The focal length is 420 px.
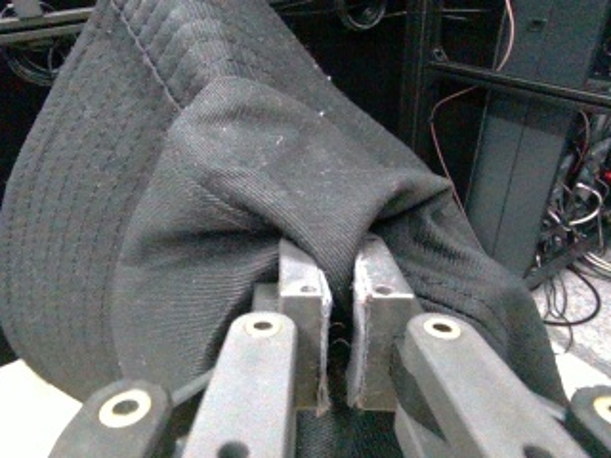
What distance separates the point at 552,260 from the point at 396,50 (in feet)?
2.99

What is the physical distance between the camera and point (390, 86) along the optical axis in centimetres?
135.2

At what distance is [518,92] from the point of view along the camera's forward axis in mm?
1110

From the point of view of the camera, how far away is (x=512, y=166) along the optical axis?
131.2 cm

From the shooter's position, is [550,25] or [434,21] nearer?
[550,25]

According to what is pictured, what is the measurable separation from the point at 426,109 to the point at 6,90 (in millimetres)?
1173

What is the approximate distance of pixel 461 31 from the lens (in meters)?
1.26

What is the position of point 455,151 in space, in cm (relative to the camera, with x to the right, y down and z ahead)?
(51.0, -26.4, 143.9)

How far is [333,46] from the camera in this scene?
1178 mm

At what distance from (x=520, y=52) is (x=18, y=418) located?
164.5 cm

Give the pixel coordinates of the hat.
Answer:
[197,191]

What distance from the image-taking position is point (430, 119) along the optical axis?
1.42m

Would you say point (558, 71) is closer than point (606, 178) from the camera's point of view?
Yes

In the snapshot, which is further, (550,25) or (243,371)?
(550,25)

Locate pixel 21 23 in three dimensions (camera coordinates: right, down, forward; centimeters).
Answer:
(-53.7, -39.0, 75.5)

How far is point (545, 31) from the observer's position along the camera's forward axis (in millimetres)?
1098

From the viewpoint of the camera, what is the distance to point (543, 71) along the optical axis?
1.14 metres

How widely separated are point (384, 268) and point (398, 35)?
1.36 m
